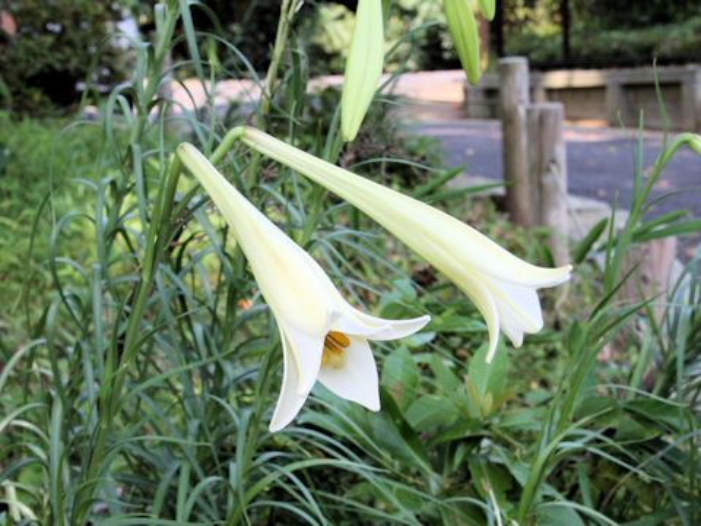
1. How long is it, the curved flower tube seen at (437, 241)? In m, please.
Roughly 0.152 meters.
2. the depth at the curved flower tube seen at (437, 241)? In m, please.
Roughly 0.655 meters.
